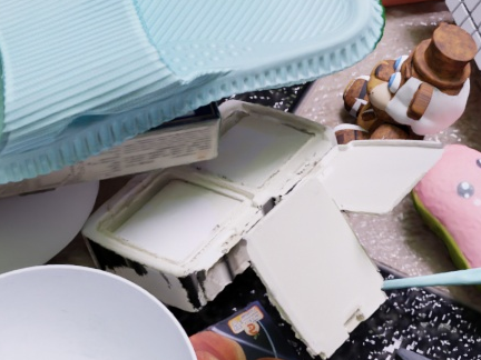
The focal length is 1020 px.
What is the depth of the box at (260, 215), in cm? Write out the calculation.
Edge pixels: (97, 208), (382, 304)
Physical size: about 16.7 cm
Size in the image = sqrt((382 - 97)^2 + (304 - 208)^2) = 301 px
Distance = focal length * physical size / size in the image = 1020 * 16.7 / 301 = 56.6 cm
